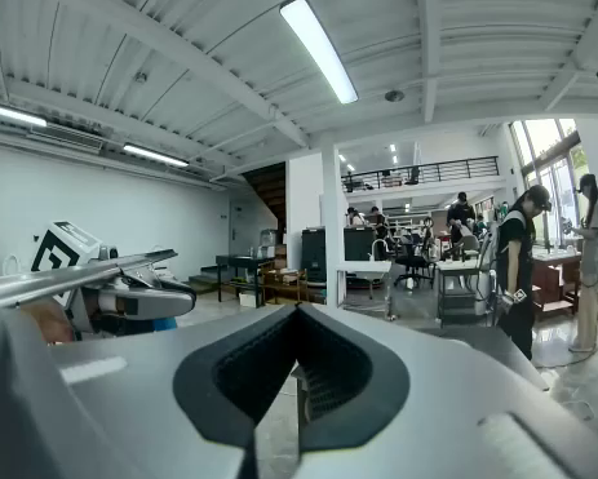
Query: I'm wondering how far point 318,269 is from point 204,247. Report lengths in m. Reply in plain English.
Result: Estimated: 3.30 m.
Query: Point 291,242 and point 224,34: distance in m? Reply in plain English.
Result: approx 3.01 m
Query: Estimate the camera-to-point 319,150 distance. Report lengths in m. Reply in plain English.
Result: About 2.96 m.
